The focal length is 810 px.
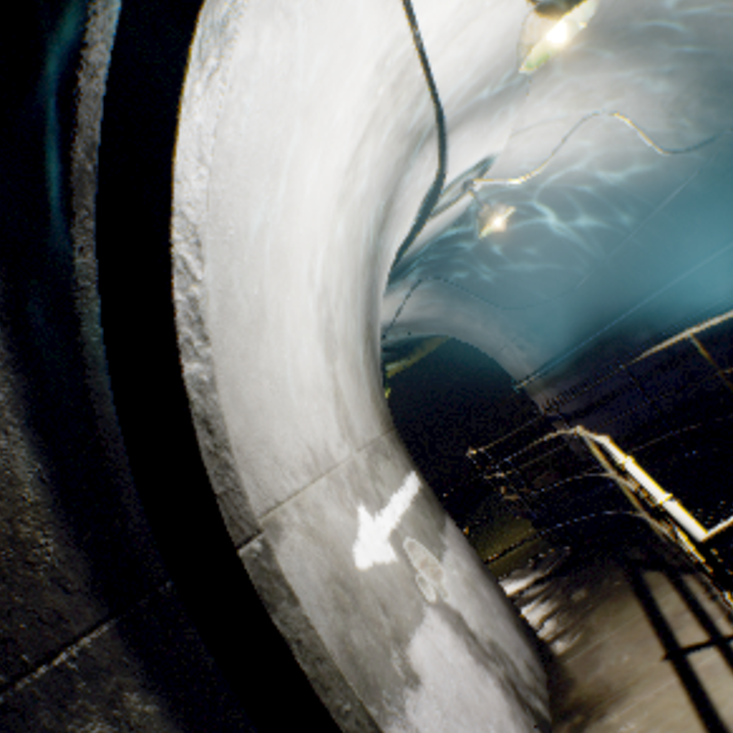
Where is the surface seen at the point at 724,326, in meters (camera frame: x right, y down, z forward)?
(4.26, -0.42, 9.89)

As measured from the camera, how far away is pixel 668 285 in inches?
393

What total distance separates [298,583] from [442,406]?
68.5 feet

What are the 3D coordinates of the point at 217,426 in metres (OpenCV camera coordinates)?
(-0.45, 0.19, 2.42)

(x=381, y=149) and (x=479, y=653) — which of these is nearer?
(x=479, y=653)

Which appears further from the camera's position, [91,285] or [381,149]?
[381,149]

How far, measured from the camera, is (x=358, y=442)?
5.32 metres

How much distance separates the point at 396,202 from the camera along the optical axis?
6788mm

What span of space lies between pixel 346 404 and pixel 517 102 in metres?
3.23

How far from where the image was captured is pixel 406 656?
373cm

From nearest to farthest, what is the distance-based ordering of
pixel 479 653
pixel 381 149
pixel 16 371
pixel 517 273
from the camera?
pixel 16 371, pixel 479 653, pixel 381 149, pixel 517 273

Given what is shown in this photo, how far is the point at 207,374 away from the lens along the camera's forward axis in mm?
2434

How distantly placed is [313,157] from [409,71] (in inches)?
46.2

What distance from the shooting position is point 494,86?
619 cm

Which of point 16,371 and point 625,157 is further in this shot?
point 625,157

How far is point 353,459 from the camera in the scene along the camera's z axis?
4971 millimetres

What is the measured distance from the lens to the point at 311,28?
11.7ft

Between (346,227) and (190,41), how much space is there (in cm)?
317

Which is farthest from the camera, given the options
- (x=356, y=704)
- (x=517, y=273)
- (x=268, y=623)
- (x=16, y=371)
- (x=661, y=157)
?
(x=517, y=273)

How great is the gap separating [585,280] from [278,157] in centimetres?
791

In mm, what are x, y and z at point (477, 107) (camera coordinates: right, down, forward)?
(811, -1877, 6323)

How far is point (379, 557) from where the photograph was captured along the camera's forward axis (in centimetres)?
432

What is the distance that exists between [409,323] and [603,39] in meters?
6.78
